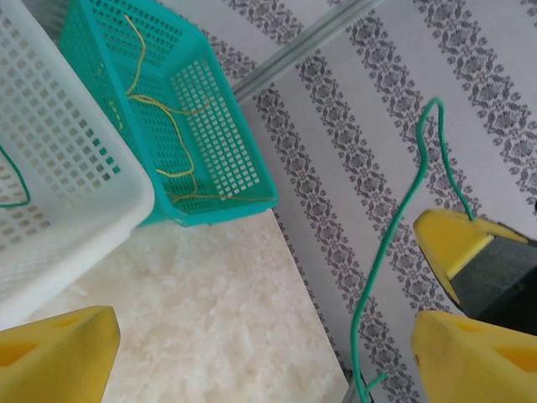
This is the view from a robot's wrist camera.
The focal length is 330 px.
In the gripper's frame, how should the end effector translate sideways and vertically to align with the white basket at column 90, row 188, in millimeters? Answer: left 175, down 58
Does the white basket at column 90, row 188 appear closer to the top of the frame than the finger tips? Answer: yes
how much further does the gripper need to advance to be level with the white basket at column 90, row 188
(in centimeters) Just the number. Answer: 23.1
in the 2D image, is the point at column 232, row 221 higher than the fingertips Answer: yes
